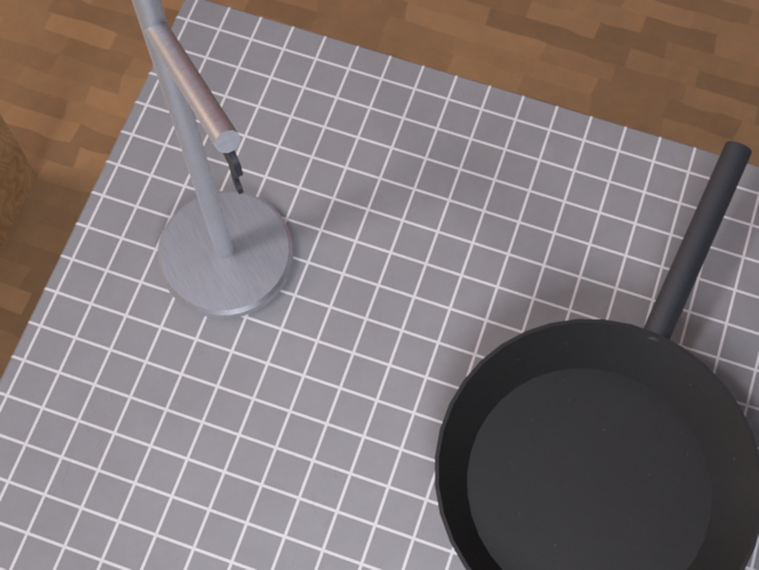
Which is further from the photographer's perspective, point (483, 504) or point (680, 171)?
point (680, 171)

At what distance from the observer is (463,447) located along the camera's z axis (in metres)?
0.879

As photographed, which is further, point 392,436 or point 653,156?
point 653,156

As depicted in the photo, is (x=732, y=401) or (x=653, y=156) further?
(x=653, y=156)

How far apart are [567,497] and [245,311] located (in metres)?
0.290

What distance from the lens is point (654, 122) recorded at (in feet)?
5.528

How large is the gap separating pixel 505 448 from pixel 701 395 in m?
0.154

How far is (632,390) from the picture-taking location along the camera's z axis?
2.977 ft

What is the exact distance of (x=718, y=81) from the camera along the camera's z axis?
1710 millimetres

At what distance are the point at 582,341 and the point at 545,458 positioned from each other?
0.094 meters

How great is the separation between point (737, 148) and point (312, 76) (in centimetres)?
36.5

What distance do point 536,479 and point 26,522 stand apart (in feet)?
1.272

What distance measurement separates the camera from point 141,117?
3.275ft

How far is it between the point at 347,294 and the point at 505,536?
229 mm

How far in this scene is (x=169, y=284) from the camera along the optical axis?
928 millimetres

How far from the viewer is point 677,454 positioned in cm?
88.9

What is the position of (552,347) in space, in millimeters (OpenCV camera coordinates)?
(134, 49, 897)

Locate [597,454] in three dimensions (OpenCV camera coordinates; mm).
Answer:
(168, 130, 889)

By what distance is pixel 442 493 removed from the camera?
840 mm

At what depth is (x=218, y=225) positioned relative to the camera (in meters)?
0.876

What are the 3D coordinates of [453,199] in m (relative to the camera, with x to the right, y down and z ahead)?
(0.062, -0.072, 0.971)
